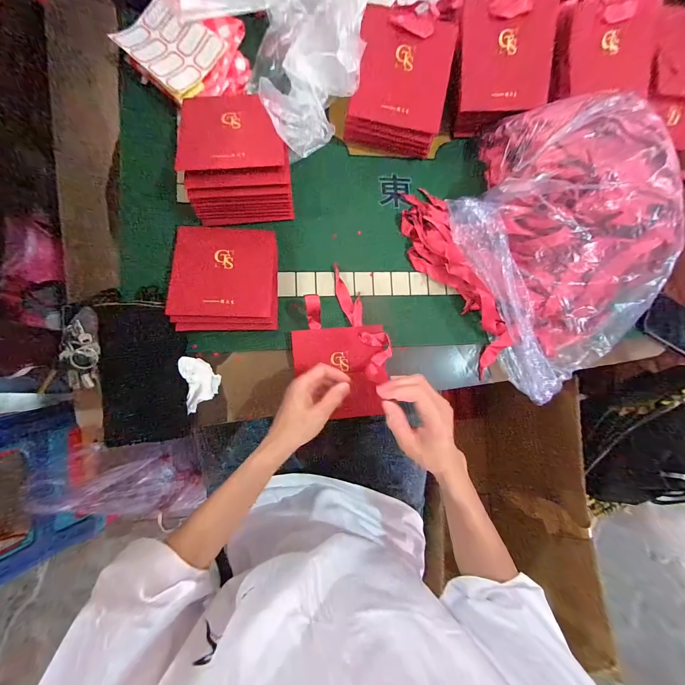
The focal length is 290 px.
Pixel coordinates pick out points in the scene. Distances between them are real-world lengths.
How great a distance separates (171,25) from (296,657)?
782mm

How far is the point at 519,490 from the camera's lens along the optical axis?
70.8 centimetres

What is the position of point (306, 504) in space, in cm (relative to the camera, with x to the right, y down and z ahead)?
(-6.0, 26.9, 47.9)

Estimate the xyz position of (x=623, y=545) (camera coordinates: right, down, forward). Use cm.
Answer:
(92.2, 66.7, 94.6)

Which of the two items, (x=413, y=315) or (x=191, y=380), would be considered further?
(x=413, y=315)

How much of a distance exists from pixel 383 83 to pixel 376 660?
66.2 cm

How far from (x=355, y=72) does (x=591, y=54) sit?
42.8 cm

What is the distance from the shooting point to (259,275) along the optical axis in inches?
16.68

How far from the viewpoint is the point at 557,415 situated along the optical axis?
0.609m

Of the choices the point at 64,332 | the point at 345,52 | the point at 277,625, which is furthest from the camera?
the point at 64,332

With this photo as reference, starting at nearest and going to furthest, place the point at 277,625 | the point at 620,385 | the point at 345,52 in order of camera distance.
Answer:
the point at 277,625, the point at 345,52, the point at 620,385

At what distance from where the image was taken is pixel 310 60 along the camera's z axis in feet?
1.307

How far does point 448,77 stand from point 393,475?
0.634 metres

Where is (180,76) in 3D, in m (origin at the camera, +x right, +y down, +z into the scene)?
(-0.240, -0.395, 0.428)

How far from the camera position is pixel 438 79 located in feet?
1.371

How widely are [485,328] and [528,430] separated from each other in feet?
1.240

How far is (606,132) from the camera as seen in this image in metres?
0.361

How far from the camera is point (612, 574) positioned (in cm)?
96.3

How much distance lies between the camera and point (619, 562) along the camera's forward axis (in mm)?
955

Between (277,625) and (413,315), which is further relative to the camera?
(413,315)

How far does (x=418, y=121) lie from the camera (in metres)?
0.436

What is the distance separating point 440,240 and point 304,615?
0.490m

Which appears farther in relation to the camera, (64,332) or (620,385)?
(620,385)
